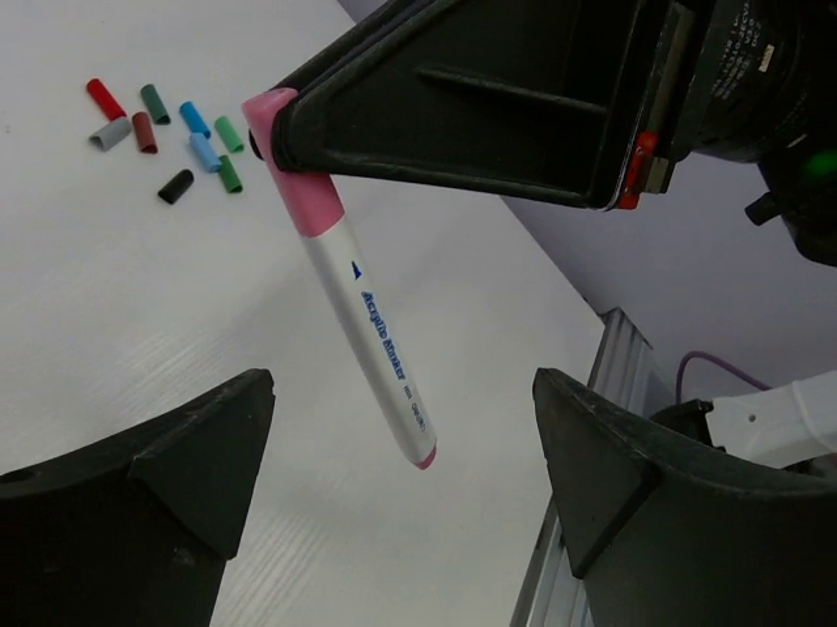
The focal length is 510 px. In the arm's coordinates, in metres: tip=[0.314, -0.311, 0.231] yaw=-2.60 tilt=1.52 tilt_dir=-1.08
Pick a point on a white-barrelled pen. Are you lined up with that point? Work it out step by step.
White-barrelled pen: at (373, 327)
Spot straight below the gripper: (394, 382)
Error right in the image: about -0.014 m
Error up in the image: about 0.010 m
Image right, in the arm's axes = (cos(yaw), sin(yaw)) = (cos(-2.60), sin(-2.60)) = (-0.857, -0.516)
Image up, in the arm's axes = (-sin(yaw), cos(yaw)) = (0.516, -0.857)
Move = error right * image right + error up * image up = -0.014 * (-0.857, -0.516) + 0.010 * (0.516, -0.857) = (0.017, -0.001) m
Goal = tip + move = (0.314, -0.311) + (0.017, -0.001) = (0.331, -0.312) m
Distance to move = sqrt(0.017^2 + (-0.001)^2) = 0.017 m
Lined up (within 0.02 m)? 0.017 < 0.02, so yes
